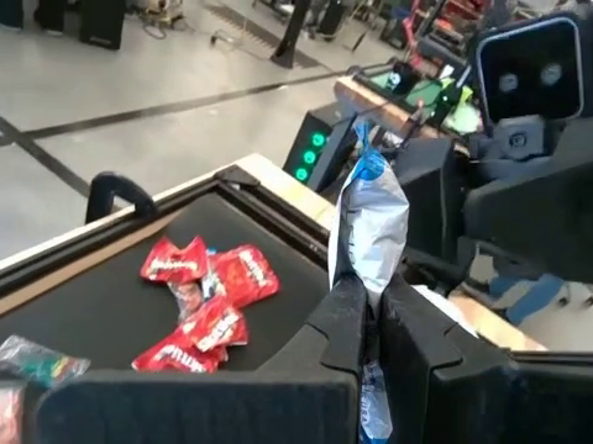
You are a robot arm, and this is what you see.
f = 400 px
the red candy near x=214, y=327 how wide
I need it in cm. A rough figure will do. Write numbers in words.
Answer:
six centimetres
In this picture, how far from the camera is the red pack near x=176, y=265 (cm)? A rough figure will do. Write numbers in words.
Answer:
fifty centimetres
